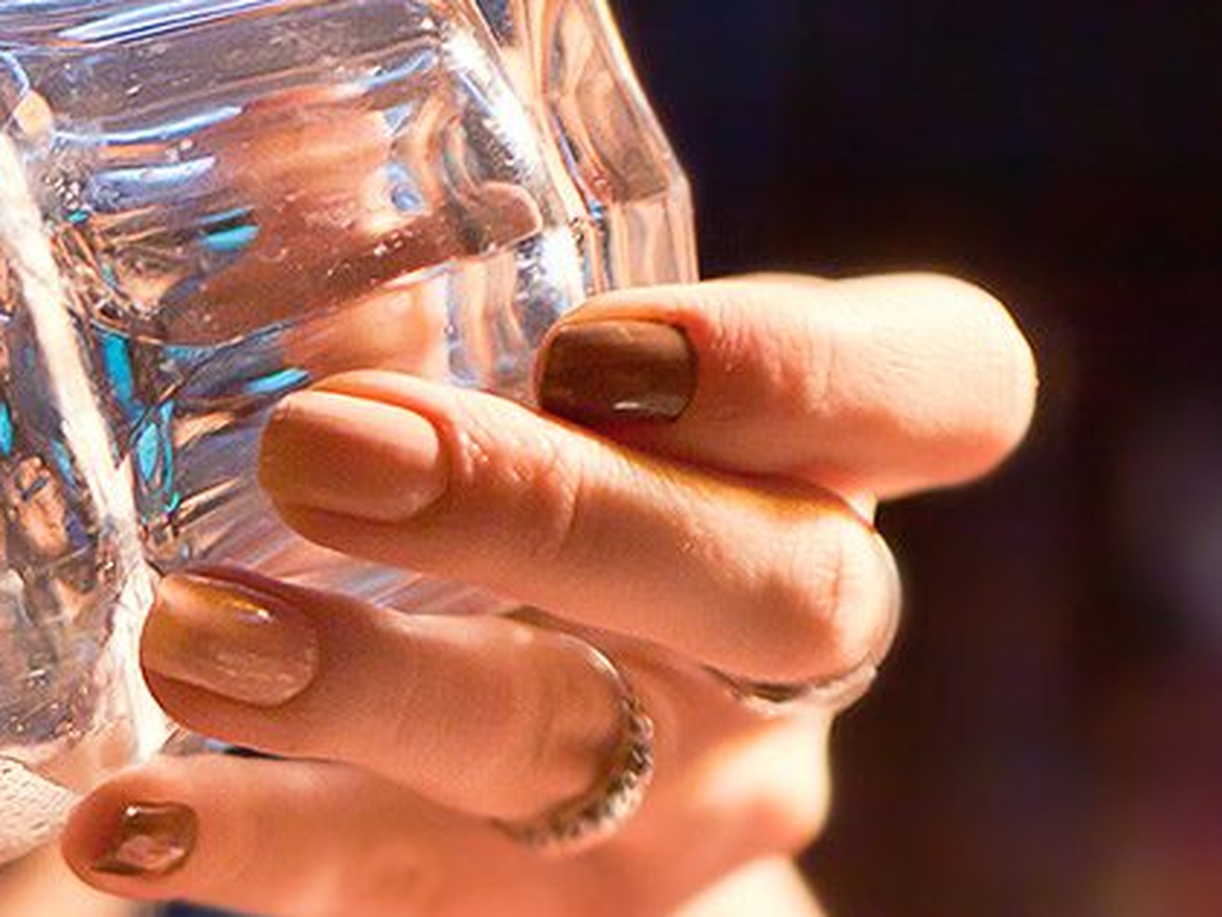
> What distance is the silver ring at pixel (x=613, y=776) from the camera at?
approximately 522 millimeters
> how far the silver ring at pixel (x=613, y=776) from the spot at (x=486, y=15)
approximately 69 millimeters
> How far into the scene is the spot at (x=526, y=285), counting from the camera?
approximately 497 millimeters
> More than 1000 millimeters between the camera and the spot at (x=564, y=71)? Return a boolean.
false
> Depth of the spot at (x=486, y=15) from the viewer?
approximately 491 millimeters
